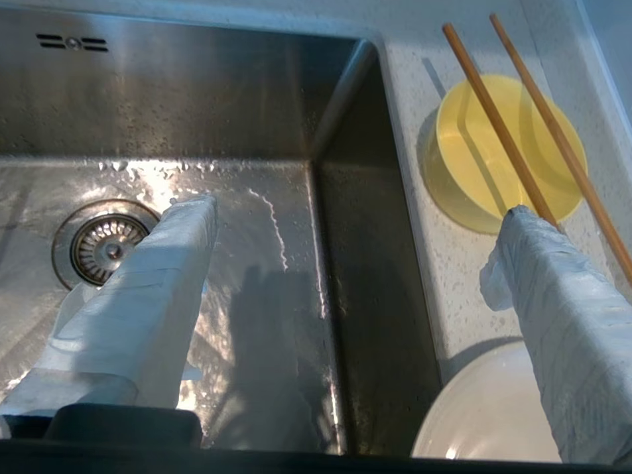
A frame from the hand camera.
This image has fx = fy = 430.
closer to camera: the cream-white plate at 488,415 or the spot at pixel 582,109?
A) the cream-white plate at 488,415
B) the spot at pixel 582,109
A
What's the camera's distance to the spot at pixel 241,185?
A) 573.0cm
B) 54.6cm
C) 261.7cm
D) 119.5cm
B
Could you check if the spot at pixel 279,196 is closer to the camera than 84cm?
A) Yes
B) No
A
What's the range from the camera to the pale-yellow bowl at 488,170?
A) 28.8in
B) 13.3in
B
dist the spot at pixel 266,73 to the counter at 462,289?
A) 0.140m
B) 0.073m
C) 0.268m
C
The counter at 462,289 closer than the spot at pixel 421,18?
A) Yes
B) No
A
